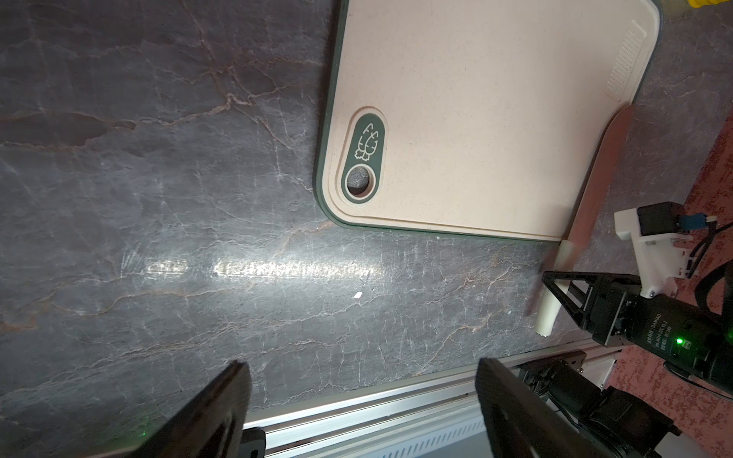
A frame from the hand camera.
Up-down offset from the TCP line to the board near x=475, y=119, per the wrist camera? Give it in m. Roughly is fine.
up by 0.06 m
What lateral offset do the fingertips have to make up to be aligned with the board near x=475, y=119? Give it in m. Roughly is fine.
right by 0.10 m
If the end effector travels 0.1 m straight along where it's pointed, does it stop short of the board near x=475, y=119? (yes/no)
yes
